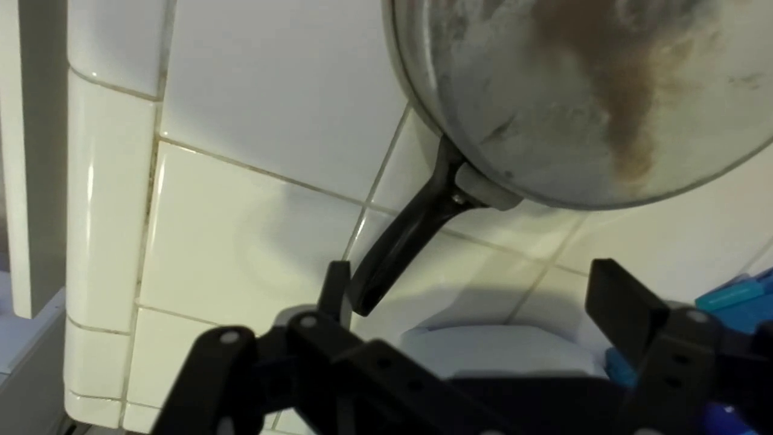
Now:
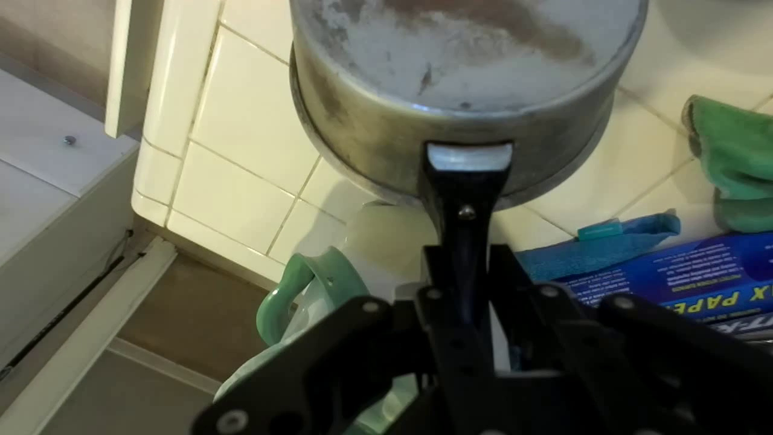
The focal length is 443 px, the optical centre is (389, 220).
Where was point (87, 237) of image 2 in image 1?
[24, 418]
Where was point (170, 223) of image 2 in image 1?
[126, 422]
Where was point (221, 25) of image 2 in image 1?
[161, 141]
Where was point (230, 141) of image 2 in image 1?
[199, 294]
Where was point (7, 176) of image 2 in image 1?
out of view
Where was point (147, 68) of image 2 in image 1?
[63, 218]
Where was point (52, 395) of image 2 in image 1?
out of view
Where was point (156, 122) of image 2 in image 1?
[82, 294]
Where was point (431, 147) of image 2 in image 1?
moved
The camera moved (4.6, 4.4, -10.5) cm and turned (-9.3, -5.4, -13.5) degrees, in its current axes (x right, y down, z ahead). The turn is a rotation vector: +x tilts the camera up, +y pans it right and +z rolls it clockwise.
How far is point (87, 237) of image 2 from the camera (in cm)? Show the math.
Match in image 1: (24, 418)
Lens distortion: small
Corrected for the turn = (24, 418) rotated by (9.3, 5.4, 13.5) degrees = (78, 253)
Disparity in y = 253 − 237 = 16 px
Pixels from centre = 253 − 220 = 33 px
Depth = (focal length × move down − pixels from centre × move ahead) ÷ disparity = (443 × 4.4 − 33 × (-10.5)) ÷ 16 = (1949.2 − (-346.5)) ÷ 16 = 2295.7 ÷ 16 = 143.5 cm
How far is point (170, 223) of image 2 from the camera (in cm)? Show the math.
Match in image 1: (126, 422)
Lens distortion: small
Corrected for the turn = (126, 422) rotated by (9.3, 5.4, 13.5) degrees = (162, 279)
Disparity in y = 279 − 223 = 56 px
Pixels from centre = 279 − 220 = 59 px
Depth = (focal length × move down − pixels from centre × move ahead) ÷ disparity = (443 × 4.4 − 59 × (-10.5)) ÷ 56 = (1949.2 − (-619.5)) ÷ 56 = 2568.7 ÷ 56 = 45.9 cm
